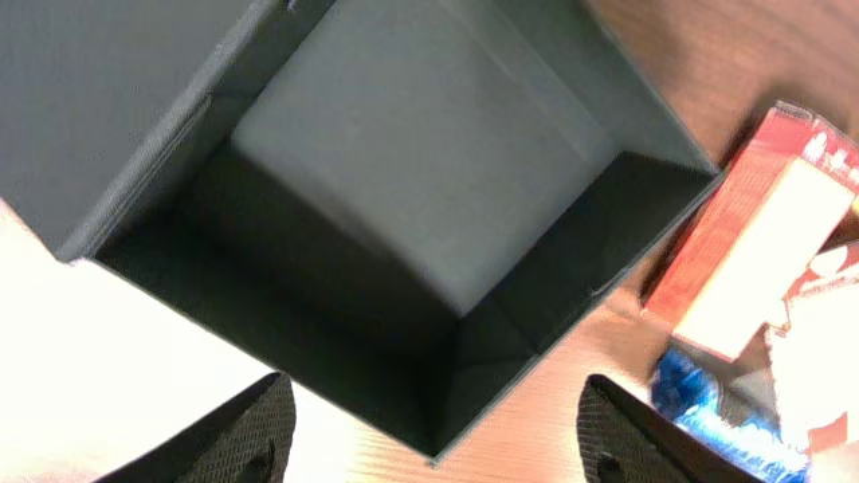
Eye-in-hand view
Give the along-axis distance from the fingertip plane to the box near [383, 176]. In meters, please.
0.169 meters
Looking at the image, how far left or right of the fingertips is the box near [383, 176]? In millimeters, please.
28 millimeters to the left
